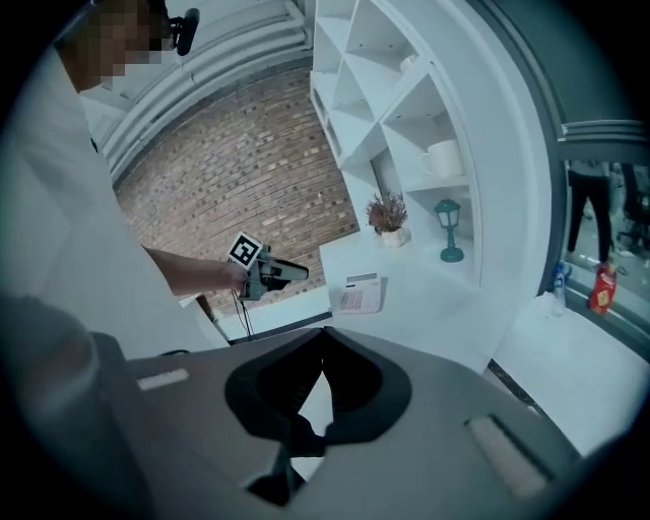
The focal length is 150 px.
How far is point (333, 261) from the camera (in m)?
0.84
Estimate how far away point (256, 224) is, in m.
1.24
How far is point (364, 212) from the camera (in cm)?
116.3
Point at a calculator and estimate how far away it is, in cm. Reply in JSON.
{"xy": [362, 295], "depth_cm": 42.6}
